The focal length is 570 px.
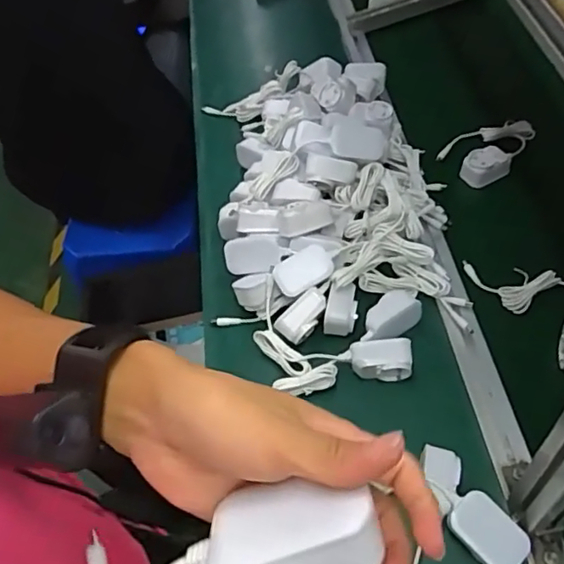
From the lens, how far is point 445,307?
69.4 centimetres

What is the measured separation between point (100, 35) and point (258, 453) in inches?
41.68

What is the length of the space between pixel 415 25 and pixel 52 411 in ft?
3.538

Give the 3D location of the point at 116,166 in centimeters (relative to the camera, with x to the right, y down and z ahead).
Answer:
(-35.4, -25.1, 125.6)

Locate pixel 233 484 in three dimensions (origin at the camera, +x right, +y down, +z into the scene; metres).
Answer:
(-0.022, 0.092, 0.260)

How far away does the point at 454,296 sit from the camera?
0.707m

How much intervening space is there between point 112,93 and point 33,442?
1.056 meters

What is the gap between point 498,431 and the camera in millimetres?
614

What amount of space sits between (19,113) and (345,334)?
91.8 cm

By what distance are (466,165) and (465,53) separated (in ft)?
1.187

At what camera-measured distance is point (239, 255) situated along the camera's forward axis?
0.718 meters

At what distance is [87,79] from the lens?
3.784ft

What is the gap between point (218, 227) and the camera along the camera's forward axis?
793 mm

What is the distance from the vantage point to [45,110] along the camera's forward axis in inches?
47.64

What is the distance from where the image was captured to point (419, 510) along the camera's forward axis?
0.247 meters

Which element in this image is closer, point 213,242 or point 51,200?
point 213,242

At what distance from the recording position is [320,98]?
0.863 m

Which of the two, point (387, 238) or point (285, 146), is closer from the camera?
point (387, 238)

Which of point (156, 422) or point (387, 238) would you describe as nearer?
point (156, 422)

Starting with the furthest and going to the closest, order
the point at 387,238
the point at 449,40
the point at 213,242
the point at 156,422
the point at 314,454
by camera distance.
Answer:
the point at 449,40, the point at 213,242, the point at 387,238, the point at 156,422, the point at 314,454

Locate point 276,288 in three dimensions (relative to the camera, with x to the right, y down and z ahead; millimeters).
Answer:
(-5, 8, 700)

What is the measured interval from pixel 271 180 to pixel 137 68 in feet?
1.738

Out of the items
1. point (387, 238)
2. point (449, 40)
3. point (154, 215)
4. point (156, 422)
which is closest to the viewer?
point (156, 422)
